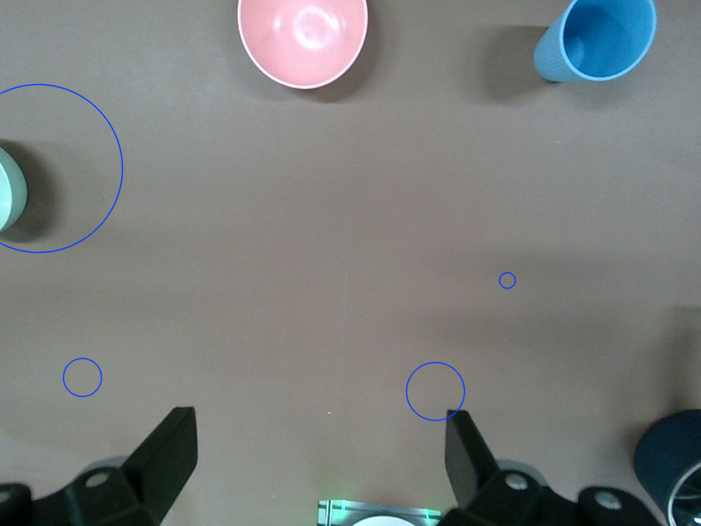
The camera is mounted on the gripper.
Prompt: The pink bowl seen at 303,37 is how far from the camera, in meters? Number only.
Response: 0.476

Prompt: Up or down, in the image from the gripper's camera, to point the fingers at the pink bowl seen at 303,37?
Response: up

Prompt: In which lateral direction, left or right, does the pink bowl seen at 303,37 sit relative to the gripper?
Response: left

